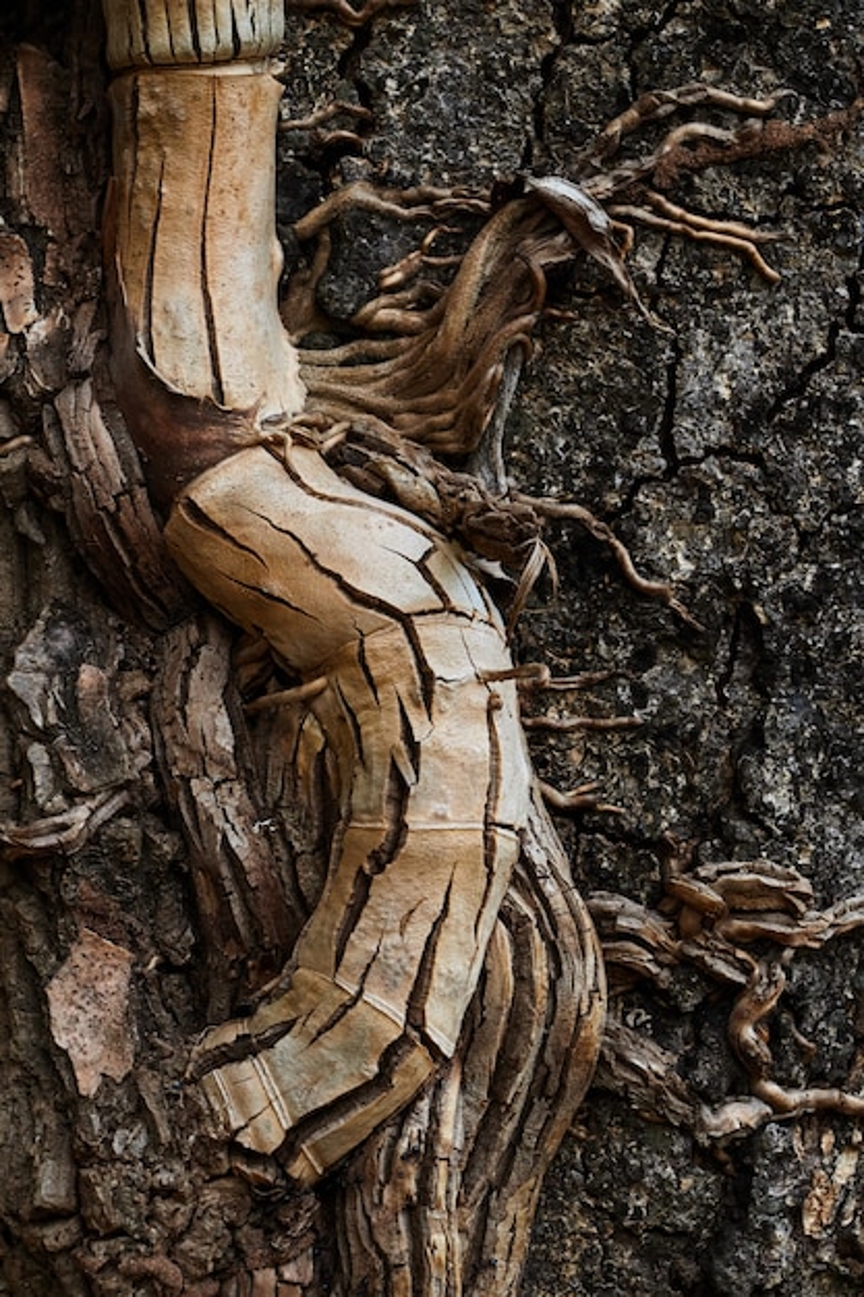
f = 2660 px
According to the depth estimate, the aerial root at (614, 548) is 519 mm from the camera.
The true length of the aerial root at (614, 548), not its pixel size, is 45 mm.
